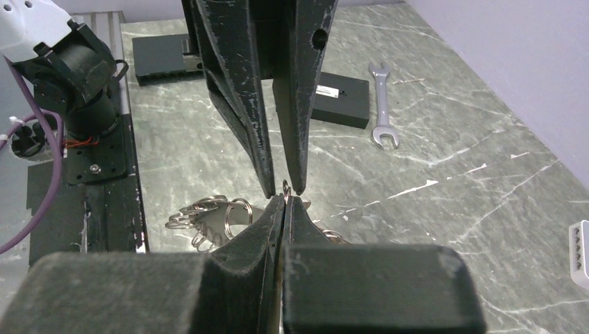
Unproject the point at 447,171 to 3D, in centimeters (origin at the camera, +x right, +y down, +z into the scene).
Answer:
(24.7, 1.0, 50.2)

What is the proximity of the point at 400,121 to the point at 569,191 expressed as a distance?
0.31 m

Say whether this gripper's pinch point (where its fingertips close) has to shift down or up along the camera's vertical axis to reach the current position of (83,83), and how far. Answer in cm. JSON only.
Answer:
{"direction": "up", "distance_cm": 11.1}

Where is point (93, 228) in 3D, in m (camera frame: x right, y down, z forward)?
(-0.253, 0.077, 0.365)

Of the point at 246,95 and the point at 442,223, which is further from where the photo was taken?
the point at 442,223

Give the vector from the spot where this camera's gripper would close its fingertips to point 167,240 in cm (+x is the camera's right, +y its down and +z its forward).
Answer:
(-15.9, 7.4, 22.4)

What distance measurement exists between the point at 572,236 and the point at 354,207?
34.6 cm

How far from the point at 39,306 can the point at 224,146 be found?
445 millimetres

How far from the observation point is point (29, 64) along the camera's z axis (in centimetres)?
31.4

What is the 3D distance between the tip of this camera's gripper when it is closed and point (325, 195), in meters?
0.30

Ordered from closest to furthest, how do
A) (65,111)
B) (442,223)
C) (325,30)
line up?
1. (325,30)
2. (65,111)
3. (442,223)

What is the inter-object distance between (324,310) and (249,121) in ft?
0.40

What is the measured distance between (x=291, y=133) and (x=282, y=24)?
0.172ft

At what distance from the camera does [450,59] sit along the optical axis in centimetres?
68.8

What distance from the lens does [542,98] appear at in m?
0.57

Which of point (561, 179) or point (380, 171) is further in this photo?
point (561, 179)

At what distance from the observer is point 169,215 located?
391 millimetres

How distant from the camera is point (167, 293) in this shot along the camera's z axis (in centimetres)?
3.1

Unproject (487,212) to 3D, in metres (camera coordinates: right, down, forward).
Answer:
(0.295, 0.073, 0.469)

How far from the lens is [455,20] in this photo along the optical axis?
0.70 metres

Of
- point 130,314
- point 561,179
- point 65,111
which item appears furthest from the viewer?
point 561,179

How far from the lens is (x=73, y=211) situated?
1.216ft

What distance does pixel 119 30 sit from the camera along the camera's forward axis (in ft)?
1.89

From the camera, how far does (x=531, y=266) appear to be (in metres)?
0.43

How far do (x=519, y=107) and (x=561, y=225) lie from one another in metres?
0.25

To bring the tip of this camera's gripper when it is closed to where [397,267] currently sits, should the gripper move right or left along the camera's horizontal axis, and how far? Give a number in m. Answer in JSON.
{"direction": "right", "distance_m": 0.016}

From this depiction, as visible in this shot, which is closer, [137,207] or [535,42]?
[137,207]
